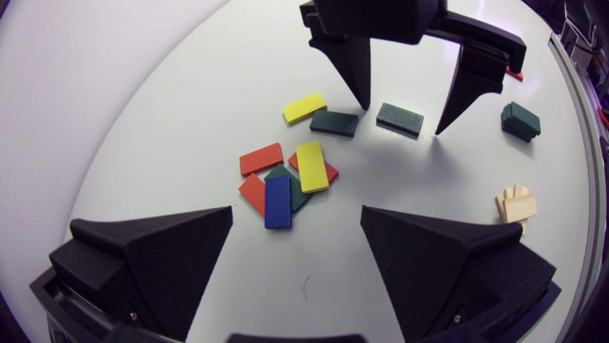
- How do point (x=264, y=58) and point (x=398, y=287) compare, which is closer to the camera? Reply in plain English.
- Should be point (x=398, y=287).
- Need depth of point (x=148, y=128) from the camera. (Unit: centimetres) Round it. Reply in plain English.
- I'd estimate 31 cm.
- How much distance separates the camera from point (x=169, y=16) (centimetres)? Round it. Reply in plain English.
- About 43 cm.
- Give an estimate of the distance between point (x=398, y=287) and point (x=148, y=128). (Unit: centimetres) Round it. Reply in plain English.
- Close to 39 cm.
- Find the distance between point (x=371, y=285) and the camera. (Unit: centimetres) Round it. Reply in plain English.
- It's 13 cm away.
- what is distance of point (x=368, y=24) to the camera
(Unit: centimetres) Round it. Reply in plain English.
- That's 7 cm.
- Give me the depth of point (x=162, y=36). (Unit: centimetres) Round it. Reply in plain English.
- That's 44 cm.
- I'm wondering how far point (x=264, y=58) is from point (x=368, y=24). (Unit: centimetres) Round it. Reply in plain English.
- Approximately 25 cm.
